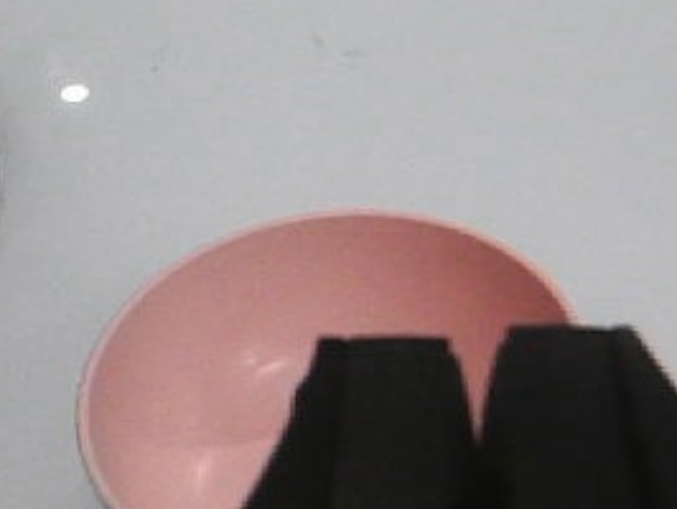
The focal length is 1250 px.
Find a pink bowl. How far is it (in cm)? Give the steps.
Location: (197, 367)
Opposite edges: (86, 469), (500, 244)
Span in the image = sqrt((500 - 86)^2 + (469 - 244)^2) = 471 px
Real span: about 13.5 cm
Distance = focal length * real span / span in the image = 1250 * 13.5 / 471 = 35.8 cm
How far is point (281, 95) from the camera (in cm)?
55.6
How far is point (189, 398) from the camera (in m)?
0.357
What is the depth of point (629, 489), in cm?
9.6
